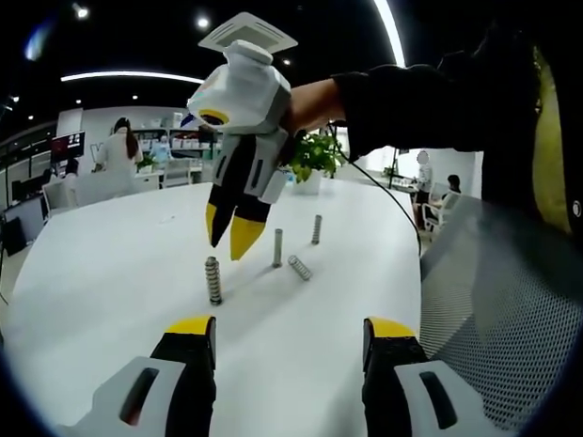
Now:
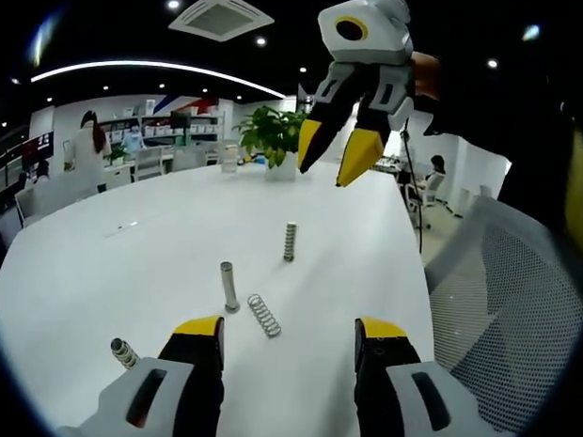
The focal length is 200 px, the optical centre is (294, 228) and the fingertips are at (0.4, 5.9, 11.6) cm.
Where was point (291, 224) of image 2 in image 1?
[318, 215]
